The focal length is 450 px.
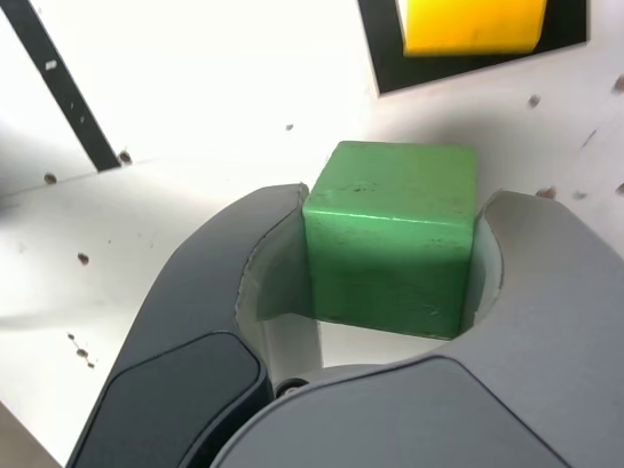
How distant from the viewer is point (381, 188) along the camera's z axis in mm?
112

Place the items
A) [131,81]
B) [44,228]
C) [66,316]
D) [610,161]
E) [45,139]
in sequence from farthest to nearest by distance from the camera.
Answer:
1. [66,316]
2. [44,228]
3. [45,139]
4. [131,81]
5. [610,161]

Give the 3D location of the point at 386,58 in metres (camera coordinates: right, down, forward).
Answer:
(0.037, -0.088, 0.223)

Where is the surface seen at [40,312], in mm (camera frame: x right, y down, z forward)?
(-237, 69, 387)

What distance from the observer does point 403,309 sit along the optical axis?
113 millimetres

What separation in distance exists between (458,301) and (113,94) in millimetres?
238

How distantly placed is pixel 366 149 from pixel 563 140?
0.499ft

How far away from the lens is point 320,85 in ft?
0.774

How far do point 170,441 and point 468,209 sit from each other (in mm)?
76

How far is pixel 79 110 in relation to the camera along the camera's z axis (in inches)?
10.67

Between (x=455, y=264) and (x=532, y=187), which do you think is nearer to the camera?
(x=455, y=264)

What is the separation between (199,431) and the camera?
0.061 metres

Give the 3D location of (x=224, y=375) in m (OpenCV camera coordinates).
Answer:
(-0.013, 0.022, 0.069)

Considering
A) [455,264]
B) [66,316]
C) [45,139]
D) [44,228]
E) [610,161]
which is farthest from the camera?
[66,316]

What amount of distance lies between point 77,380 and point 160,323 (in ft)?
1.405

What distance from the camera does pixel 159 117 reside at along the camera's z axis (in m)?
0.263

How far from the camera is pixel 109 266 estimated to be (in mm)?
339

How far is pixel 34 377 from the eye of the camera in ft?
1.463

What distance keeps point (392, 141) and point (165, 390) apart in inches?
8.03

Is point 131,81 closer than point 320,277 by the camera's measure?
No

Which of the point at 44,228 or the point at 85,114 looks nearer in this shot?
the point at 85,114

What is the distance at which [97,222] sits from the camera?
31.7 centimetres

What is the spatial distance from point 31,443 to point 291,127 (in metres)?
2.606
